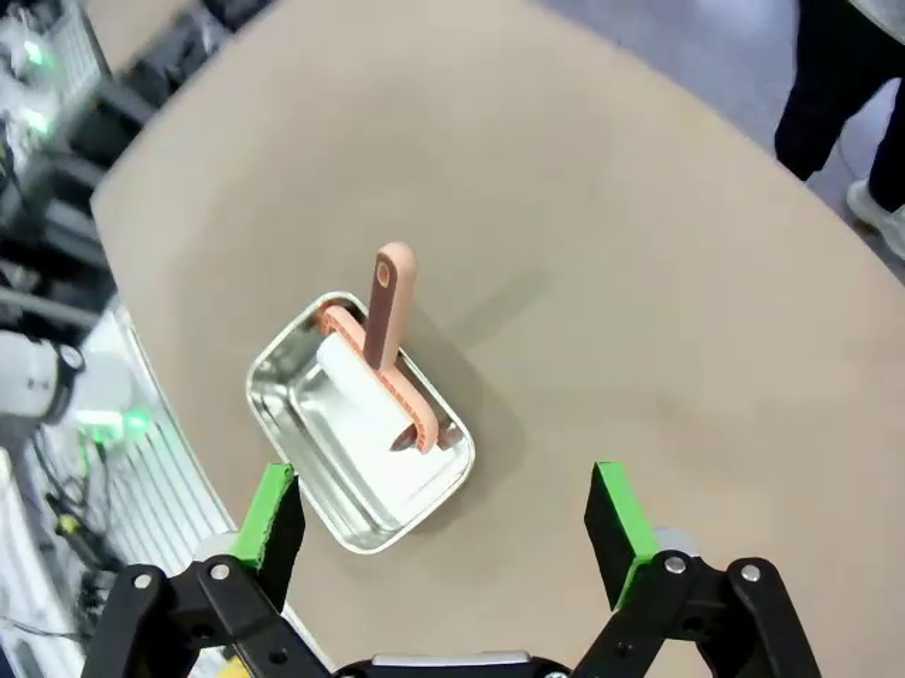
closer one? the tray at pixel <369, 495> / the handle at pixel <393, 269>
The handle
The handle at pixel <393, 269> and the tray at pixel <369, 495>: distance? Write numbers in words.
Twenty-one centimetres
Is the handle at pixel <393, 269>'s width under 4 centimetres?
Yes
